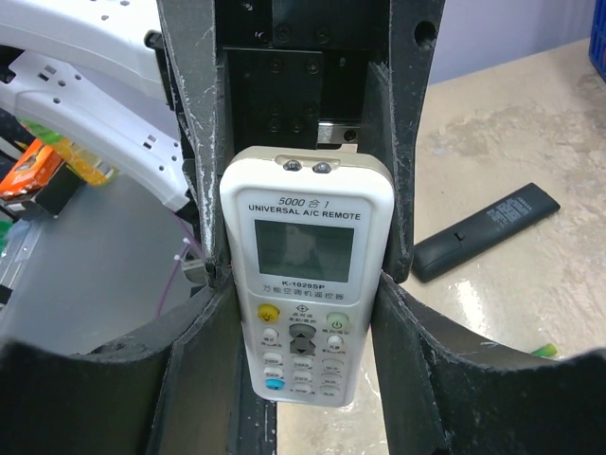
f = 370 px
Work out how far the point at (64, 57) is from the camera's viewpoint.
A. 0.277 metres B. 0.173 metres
A
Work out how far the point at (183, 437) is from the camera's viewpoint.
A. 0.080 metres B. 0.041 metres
A
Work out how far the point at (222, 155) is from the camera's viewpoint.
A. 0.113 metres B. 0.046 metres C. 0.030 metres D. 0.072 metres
A
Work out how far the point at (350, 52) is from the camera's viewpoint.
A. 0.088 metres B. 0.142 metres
B
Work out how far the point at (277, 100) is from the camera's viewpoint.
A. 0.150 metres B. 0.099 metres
A
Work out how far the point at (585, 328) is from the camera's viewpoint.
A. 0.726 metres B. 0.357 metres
B
